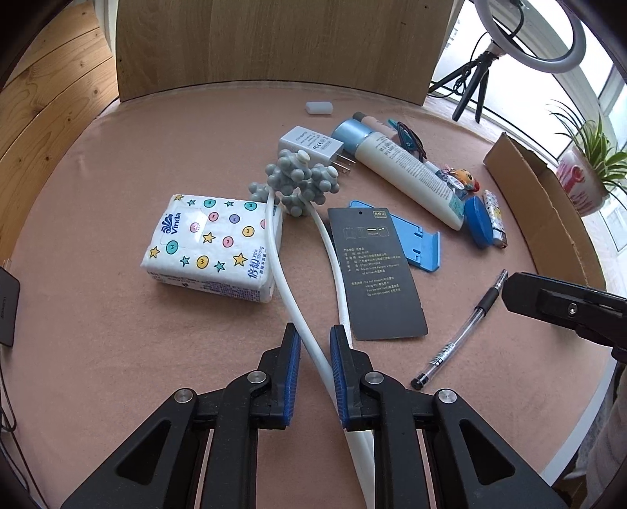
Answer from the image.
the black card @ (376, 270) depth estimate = 15.3 cm
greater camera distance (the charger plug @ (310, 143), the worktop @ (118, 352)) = the charger plug
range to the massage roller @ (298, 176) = 12.6 cm
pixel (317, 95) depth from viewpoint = 27.5 cm
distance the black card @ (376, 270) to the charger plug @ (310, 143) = 11.4 cm
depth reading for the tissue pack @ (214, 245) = 11.6 cm
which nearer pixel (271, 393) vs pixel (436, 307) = pixel (271, 393)
